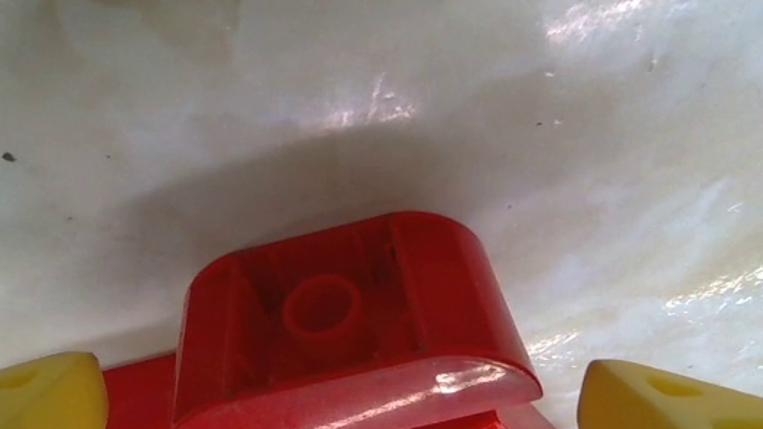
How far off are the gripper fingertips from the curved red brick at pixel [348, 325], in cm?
about 1.3cm

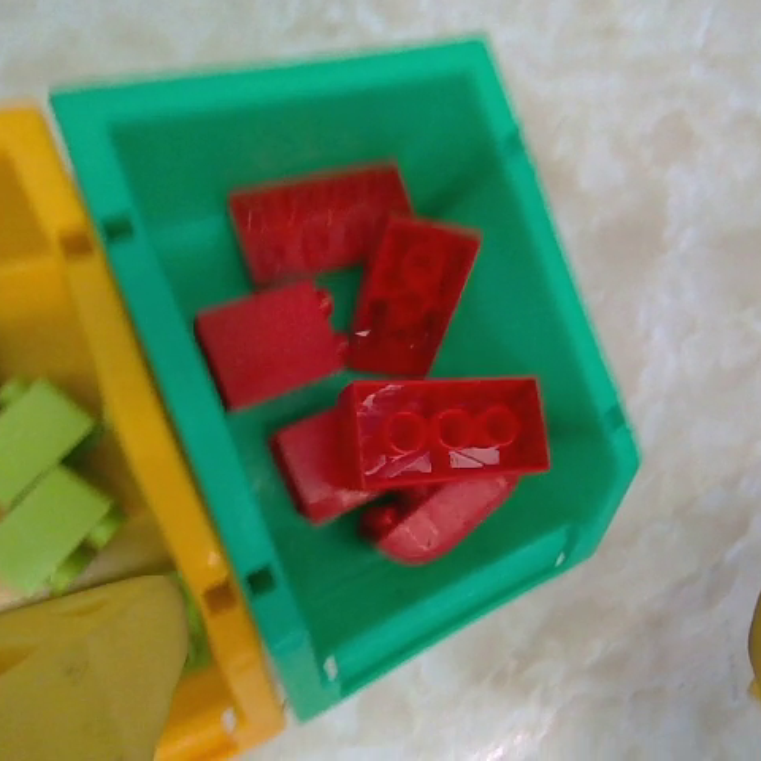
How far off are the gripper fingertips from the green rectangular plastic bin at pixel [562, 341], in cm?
about 11.5cm

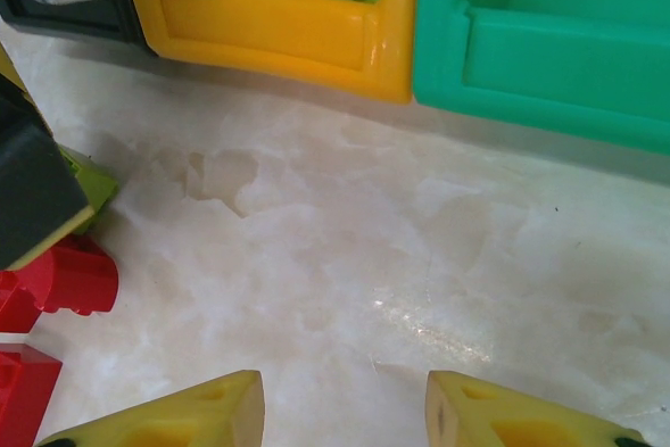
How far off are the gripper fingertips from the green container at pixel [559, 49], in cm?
about 9.6cm

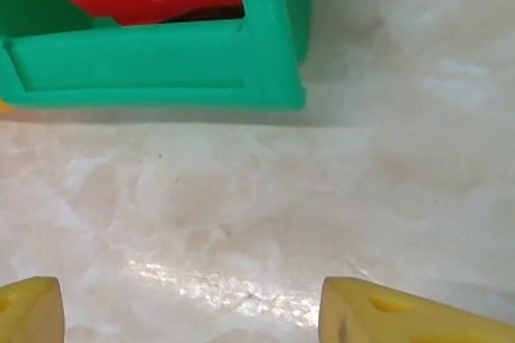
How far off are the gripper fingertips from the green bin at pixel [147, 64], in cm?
about 9.6cm

